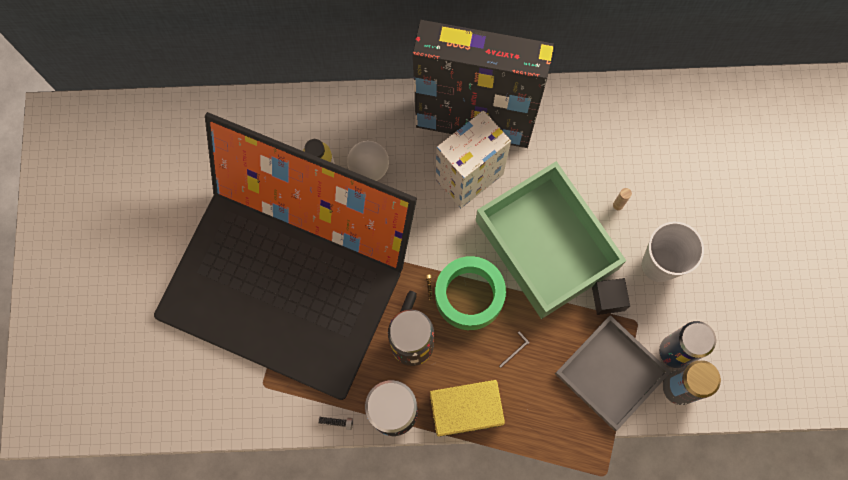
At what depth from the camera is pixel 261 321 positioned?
4.971 feet

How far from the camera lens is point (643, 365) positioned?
1.50 meters

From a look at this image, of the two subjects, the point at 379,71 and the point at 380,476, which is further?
the point at 380,476

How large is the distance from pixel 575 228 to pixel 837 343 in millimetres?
442

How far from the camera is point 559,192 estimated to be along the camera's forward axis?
1.57 meters

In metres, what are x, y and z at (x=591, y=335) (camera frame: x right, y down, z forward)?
(0.259, 0.148, 1.497)

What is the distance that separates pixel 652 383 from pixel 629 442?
2.834ft

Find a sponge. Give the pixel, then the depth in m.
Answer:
[467, 408], 1.458 m

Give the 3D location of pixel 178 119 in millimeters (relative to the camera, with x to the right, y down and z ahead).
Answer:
(-409, -201, 1613)

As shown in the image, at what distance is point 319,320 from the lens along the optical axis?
1.51 m

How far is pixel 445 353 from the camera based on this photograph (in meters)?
1.51

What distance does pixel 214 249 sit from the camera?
1543mm

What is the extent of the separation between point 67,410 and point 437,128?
0.73 metres

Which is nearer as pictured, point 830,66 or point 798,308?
point 798,308

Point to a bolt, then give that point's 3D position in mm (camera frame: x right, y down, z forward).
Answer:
(337, 422), at (-132, 278, 1474)

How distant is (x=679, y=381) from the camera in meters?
1.39

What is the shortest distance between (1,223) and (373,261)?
4.435 ft

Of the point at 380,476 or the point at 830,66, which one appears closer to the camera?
the point at 830,66

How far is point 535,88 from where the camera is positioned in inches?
53.56
